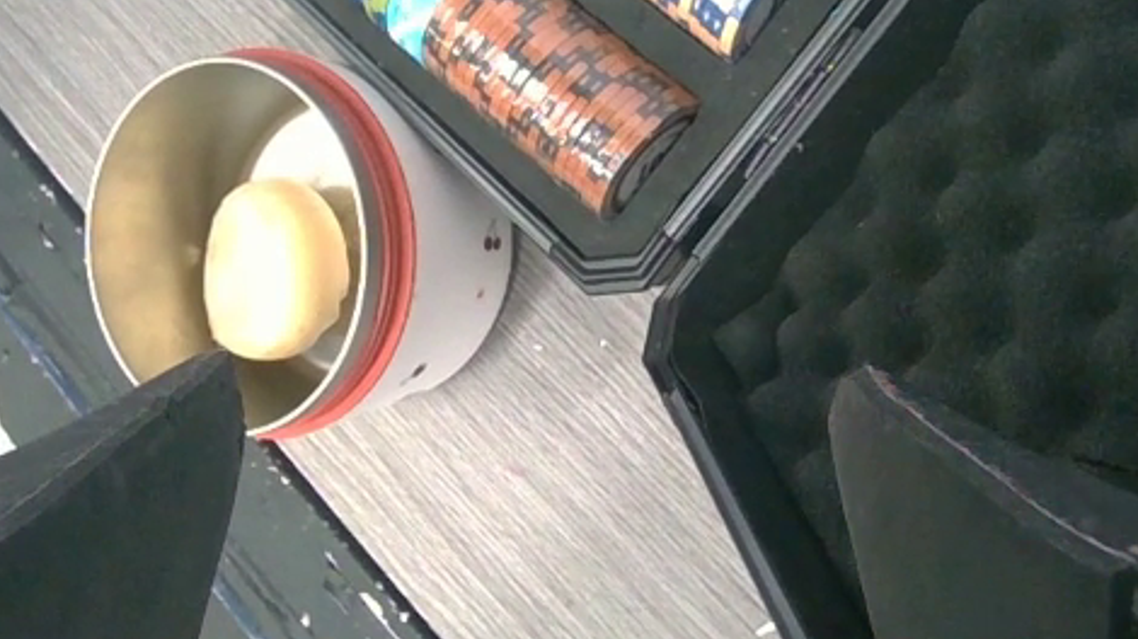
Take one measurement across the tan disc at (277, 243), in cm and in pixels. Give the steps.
True size ≈ 5.6 cm
Edges: (277, 180), (277, 359)
Apparent size = 359 - 180 = 179 px
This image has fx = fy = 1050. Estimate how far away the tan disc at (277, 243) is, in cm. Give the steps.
Distance from the camera = focal length * true size / apparent size = 1050 * 5.6 / 179 = 32.8 cm
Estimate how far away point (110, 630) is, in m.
0.105
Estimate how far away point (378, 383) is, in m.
0.303
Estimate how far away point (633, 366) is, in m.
0.328
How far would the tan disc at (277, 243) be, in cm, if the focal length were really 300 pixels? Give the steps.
Distance from the camera = focal length * true size / apparent size = 300 * 5.6 / 179 = 9.4 cm
